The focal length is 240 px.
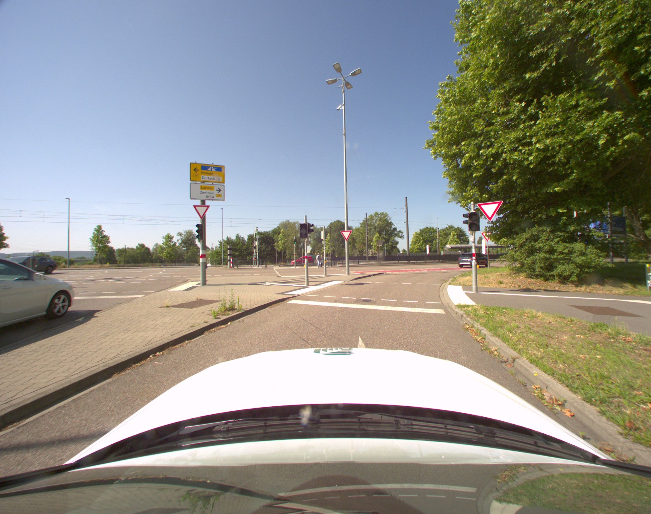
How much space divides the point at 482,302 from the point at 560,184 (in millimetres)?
6927

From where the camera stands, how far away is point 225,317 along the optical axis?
567 cm

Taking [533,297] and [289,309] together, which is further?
[533,297]

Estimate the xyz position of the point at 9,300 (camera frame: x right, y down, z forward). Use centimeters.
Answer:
(-614, 86, 467)

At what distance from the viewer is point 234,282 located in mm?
13936

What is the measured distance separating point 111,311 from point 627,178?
23.2 m

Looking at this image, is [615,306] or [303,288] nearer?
[615,306]

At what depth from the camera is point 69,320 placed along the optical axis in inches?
223

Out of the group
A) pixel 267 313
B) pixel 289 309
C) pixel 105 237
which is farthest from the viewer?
pixel 105 237

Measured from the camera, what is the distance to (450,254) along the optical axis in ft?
112

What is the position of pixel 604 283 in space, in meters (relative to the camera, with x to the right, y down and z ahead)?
(11.65, 1.18, 10.35)

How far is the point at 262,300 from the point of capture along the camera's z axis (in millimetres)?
7815

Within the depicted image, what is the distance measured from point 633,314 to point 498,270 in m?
11.4

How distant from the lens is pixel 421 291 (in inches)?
392

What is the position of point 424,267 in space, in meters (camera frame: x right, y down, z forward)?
(9.33, 1.21, 23.99)

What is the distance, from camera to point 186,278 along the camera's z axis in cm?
1579

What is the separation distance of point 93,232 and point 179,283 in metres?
48.0

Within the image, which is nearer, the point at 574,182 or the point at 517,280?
the point at 574,182

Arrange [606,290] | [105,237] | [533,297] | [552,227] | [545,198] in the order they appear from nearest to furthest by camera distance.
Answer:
1. [533,297]
2. [606,290]
3. [552,227]
4. [545,198]
5. [105,237]

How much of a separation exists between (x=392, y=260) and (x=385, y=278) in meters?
16.5

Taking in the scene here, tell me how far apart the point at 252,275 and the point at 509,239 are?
16.1 metres

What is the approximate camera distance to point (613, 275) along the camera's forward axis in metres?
12.8

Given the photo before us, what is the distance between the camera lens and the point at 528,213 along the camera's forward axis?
12671mm
